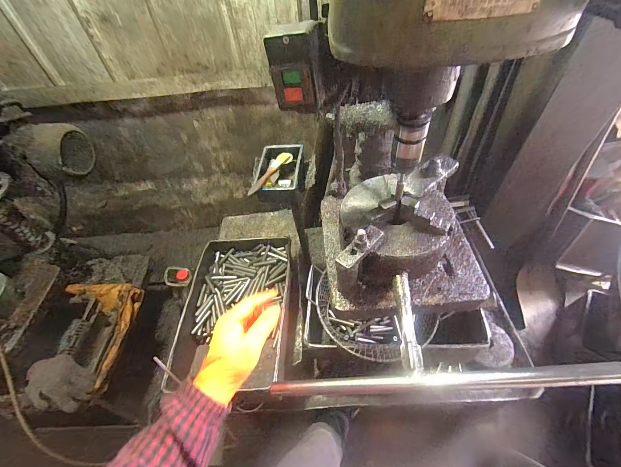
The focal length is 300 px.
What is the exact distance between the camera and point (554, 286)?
1.47 meters

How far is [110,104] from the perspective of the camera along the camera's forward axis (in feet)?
4.28

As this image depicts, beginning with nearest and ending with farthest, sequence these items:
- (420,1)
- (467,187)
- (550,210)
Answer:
(420,1) → (550,210) → (467,187)

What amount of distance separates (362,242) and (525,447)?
4.053ft

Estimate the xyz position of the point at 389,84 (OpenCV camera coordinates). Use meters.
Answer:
(0.097, -0.183, 0.368)

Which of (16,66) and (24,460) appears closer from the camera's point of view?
(16,66)

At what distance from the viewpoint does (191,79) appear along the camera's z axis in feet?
3.93

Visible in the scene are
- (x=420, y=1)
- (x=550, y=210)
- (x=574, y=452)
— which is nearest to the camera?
(x=420, y=1)

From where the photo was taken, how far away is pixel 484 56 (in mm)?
257

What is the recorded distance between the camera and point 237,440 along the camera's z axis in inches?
44.51

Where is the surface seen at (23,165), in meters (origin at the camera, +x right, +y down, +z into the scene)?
(-0.885, -0.208, 0.923)

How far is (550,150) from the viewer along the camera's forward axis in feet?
3.05

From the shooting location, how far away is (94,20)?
1.02 m

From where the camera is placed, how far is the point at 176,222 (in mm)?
1937

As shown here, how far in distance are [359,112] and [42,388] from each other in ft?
3.46

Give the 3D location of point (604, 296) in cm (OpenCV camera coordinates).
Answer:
(124.1, 26.8, 126.3)

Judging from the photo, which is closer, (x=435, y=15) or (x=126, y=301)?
(x=435, y=15)

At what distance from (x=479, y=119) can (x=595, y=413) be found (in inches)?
45.30

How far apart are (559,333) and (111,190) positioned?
2381 mm

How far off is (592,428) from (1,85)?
262.5cm

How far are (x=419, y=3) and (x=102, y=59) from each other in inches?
52.50

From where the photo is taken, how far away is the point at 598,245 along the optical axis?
59.48 inches

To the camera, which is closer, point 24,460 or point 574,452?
point 574,452
